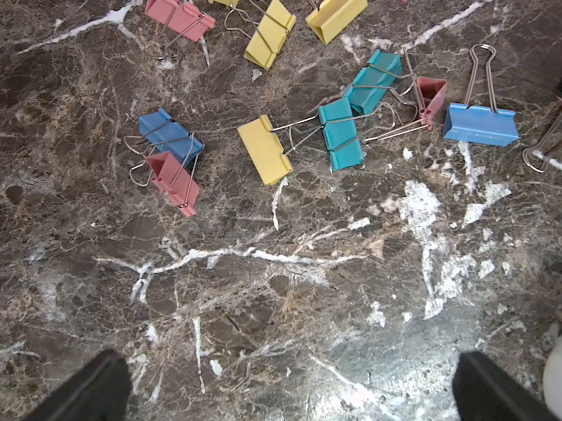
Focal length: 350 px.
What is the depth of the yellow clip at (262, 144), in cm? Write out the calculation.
Real span ≈ 5.0 cm
Opposite edges: (251, 121), (280, 179)
Apparent span = √((280 - 251)² + (179 - 121)²) = 65 px
Depth = focal length × real span / apparent span = 350 × 5.0 / 65 = 26.9 cm
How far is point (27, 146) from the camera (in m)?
0.32
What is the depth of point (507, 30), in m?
0.30
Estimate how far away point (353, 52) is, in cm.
30.5
